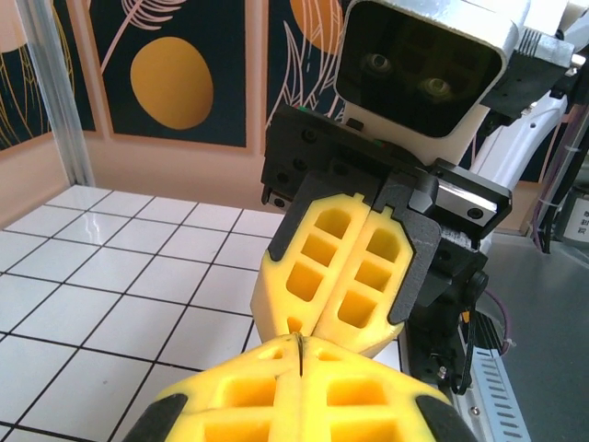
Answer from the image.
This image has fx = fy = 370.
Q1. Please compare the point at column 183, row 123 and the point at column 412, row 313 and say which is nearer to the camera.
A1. The point at column 412, row 313.

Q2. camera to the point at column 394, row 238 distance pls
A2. 5.0 inches.

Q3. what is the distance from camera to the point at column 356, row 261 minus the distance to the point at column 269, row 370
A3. 1.9 inches.

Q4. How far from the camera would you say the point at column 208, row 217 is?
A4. 28.9 inches.

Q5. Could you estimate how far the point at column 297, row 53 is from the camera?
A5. 26.4 inches.

